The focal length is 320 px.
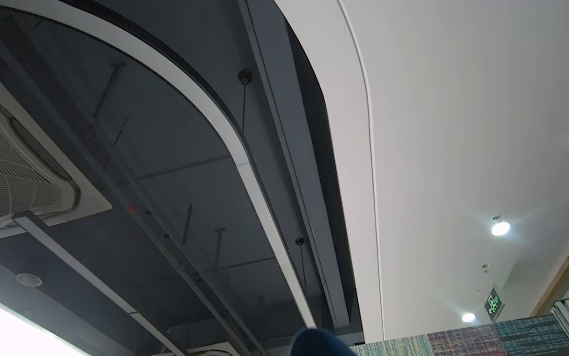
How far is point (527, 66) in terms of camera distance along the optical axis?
1.537 m

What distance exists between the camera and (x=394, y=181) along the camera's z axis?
1.953 metres

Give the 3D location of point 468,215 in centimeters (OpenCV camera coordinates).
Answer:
(126.1, 25.0, 217.6)

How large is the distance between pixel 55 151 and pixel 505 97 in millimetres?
2355

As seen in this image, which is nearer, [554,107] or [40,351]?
[40,351]

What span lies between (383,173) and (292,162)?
740 mm

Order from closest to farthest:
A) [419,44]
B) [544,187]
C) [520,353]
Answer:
[520,353] < [419,44] < [544,187]

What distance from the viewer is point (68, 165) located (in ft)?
6.036

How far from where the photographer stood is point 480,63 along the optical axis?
4.965ft

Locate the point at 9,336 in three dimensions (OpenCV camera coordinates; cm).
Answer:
(-45.5, 24.7, 52.7)

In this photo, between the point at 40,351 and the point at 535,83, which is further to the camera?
the point at 535,83

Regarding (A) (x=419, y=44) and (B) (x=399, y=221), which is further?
(B) (x=399, y=221)

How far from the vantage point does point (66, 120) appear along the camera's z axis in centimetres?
196.1

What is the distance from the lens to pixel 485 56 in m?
1.493

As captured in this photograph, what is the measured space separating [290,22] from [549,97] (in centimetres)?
135.3

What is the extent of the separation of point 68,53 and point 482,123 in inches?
102.75

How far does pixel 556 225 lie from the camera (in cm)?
228.8

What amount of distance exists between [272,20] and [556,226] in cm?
238.5

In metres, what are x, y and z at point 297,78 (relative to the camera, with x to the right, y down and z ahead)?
(0.084, -0.564, 2.043)

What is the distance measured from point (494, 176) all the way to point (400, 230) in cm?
65.2

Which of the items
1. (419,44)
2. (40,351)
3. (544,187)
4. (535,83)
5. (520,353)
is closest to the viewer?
(40,351)

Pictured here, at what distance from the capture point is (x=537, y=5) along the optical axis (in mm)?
1375

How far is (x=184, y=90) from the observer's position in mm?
1523
